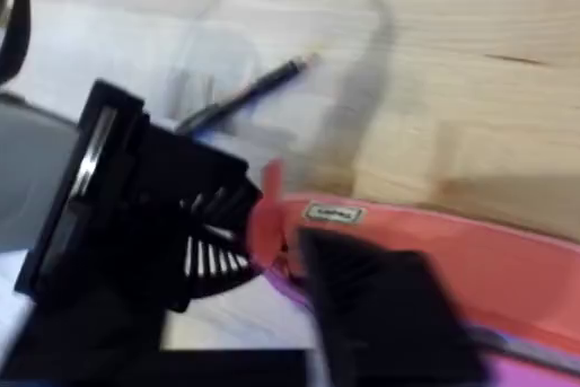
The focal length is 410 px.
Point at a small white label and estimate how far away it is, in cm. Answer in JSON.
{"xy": [346, 214], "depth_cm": 25.2}
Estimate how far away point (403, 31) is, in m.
0.283
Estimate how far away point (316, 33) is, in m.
0.312
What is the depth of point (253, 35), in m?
0.336
